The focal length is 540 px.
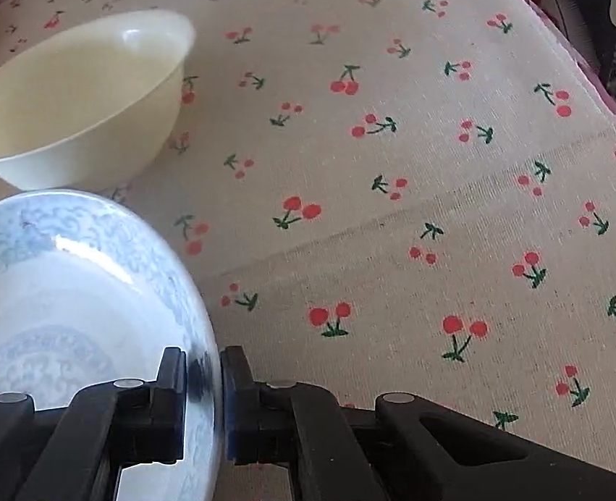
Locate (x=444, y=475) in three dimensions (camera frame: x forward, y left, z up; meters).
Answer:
(0.067, -0.019, -0.030)

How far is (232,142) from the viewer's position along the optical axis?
223mm

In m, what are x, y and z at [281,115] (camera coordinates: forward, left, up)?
(0.223, 0.010, 0.057)

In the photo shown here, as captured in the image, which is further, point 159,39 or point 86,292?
point 159,39

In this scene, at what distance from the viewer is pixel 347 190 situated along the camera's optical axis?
198mm

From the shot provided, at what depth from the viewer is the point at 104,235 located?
165 mm

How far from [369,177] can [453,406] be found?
88 millimetres

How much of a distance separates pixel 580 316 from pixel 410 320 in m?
0.06

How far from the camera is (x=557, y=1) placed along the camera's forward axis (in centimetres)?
49.4

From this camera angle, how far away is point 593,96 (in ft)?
0.61

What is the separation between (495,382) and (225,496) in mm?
89

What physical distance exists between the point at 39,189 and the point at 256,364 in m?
0.10

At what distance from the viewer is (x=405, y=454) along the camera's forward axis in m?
0.08

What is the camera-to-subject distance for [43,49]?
8.93 inches

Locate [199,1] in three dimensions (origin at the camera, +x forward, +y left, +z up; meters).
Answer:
(0.278, 0.057, 0.141)

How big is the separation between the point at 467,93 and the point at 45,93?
19.2cm

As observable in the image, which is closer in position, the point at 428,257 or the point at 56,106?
the point at 428,257

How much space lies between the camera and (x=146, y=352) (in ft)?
0.51

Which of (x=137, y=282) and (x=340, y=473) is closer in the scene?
(x=340, y=473)

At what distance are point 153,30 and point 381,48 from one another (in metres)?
0.10

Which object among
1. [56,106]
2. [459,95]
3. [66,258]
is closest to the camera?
[66,258]

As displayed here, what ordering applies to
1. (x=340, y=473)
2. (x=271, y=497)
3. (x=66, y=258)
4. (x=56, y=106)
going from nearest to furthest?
1. (x=340, y=473)
2. (x=271, y=497)
3. (x=66, y=258)
4. (x=56, y=106)

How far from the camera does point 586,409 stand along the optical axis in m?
0.14
